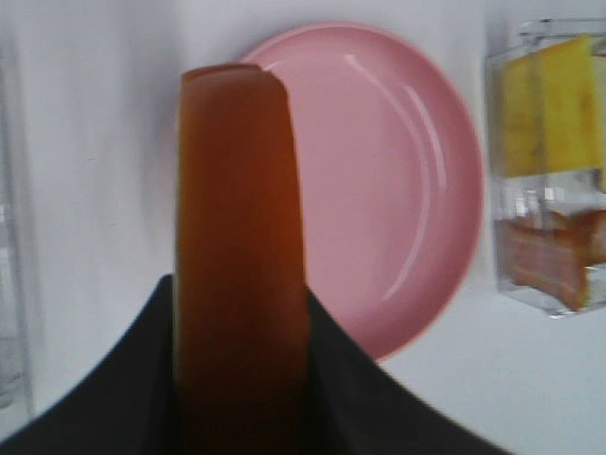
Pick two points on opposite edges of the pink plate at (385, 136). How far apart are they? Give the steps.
Real size ≈ 20.0 cm
Edges: (338, 22), (426, 326)
Size in the image = √((426 - 338)² + (326 - 22)²) = 316 px
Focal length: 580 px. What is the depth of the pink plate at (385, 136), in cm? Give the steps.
Depth = focal length × real size / size in the image = 580 × 20.0 / 316 = 36.7 cm
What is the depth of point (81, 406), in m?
0.073
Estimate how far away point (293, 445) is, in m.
0.079
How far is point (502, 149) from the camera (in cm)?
42.0
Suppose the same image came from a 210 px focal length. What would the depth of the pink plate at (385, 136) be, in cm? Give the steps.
Depth = focal length × real size / size in the image = 210 × 20.0 / 316 = 13.3 cm
